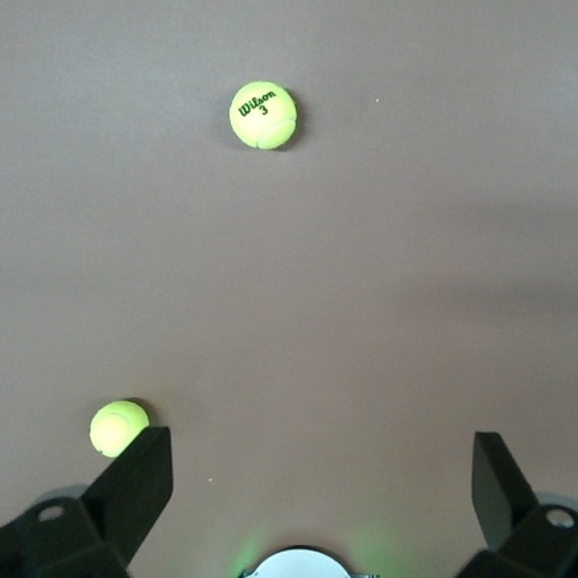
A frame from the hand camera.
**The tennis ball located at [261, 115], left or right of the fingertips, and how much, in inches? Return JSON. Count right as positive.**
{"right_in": -3}

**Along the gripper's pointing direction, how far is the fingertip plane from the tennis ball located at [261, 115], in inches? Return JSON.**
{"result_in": 14}

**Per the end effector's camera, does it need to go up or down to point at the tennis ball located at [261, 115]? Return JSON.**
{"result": "up"}

